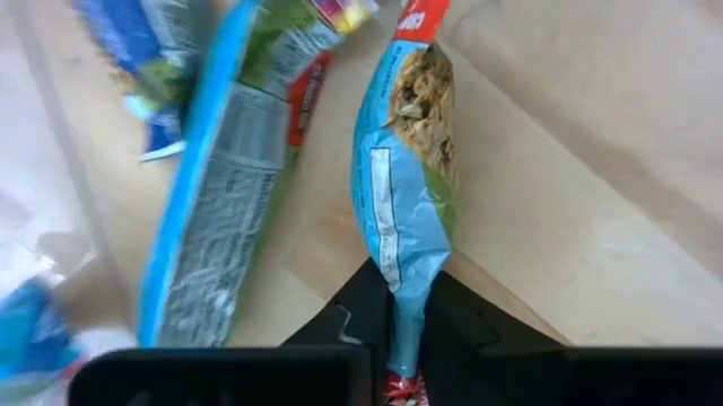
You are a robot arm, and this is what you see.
### How far does the camera sit from the light-blue-wrapped granola bar at column 412, row 169?
A. 4 centimeters
B. 5 centimeters
C. 8 centimeters
C

### Estimate how far from the lens the surface at column 81, row 150 is.
A. 23 centimeters
B. 12 centimeters
C. 6 centimeters
B

### How far from the camera would you say the surface at column 201, row 359 is?
A. 9 centimeters
B. 6 centimeters
C. 3 centimeters
D. 2 centimeters
C

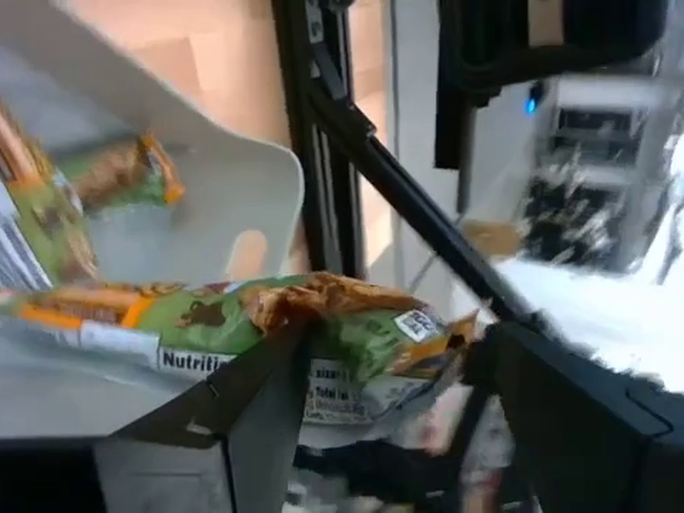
### How far does the camera sit from the surface at column 251, row 163?
A. 6 centimeters
B. 24 centimeters
C. 12 centimeters
D. 50 centimeters
B

### Estimate how far from the lens the surface at column 398, row 63 is.
A. 56 centimeters
B. 79 centimeters
A

### How far from the camera would you say the surface at column 368, row 171 is?
A. 7 centimeters
B. 20 centimeters
C. 34 centimeters
D. 12 centimeters
C

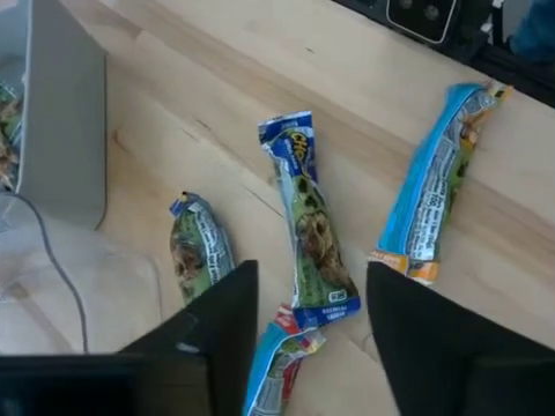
### How far does the camera sit from the bright blue bar at column 435, row 173?
A. 6 centimeters
B. 3 centimeters
C. 11 centimeters
D. 21 centimeters
D

### Estimate how far from the lens the surface at column 390, row 334 is.
A. 6 centimeters
B. 9 centimeters
C. 13 centimeters
D. 20 centimeters
B

### How far from the camera would you say the greenish bar at column 195, row 249 is?
A. 11 centimeters
B. 24 centimeters
B

